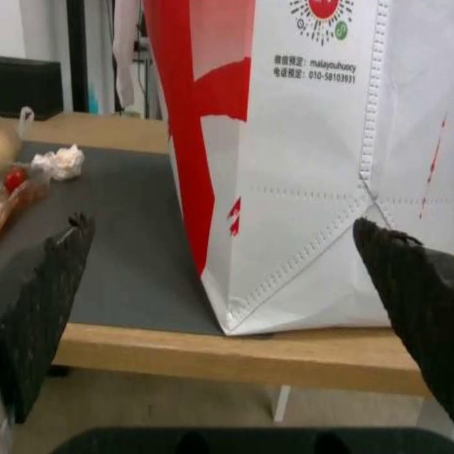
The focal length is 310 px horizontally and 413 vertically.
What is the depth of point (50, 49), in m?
0.94
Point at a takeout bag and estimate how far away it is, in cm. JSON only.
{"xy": [319, 114], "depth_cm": 22.3}
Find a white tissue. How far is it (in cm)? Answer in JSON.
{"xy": [63, 164], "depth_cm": 46.1}
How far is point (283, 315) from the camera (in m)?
0.28
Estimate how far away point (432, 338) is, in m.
0.08
